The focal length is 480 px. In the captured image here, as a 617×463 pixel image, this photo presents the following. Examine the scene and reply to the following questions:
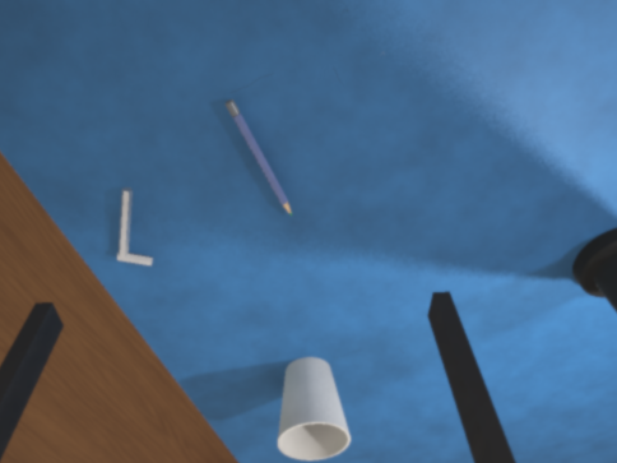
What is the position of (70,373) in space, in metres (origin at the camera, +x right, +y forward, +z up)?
(-0.798, 1.561, -0.475)

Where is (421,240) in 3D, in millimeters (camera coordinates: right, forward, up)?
(117, 495, -10)

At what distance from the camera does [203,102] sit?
0.390 metres

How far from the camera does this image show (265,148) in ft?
1.375

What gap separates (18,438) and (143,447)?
466 millimetres

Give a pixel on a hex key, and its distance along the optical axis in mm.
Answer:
(125, 231), 451 mm

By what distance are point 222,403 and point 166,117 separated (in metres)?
0.417

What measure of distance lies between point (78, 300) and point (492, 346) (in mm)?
1181

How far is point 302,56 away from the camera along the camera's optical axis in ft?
1.229

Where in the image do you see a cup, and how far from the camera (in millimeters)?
(311,406), 532 millimeters

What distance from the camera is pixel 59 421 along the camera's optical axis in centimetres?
172.6

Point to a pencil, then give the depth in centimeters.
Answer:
(256, 153), 41.4 centimeters

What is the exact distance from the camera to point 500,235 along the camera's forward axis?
49.8 cm

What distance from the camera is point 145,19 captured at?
1.149 ft

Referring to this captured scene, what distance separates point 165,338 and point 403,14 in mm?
425

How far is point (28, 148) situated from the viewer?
40.3cm

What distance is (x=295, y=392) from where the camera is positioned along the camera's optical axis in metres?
0.556
